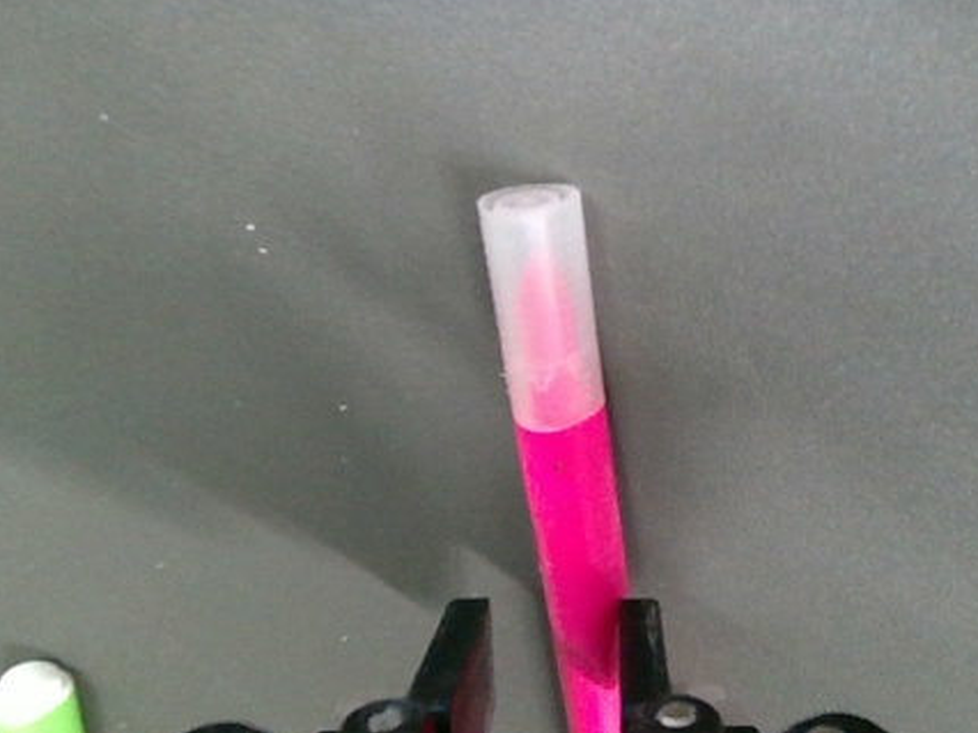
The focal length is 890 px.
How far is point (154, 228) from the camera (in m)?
0.147
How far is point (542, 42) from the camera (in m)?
0.124
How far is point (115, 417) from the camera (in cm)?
16.6
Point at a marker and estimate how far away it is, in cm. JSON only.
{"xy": [559, 435], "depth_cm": 13.5}
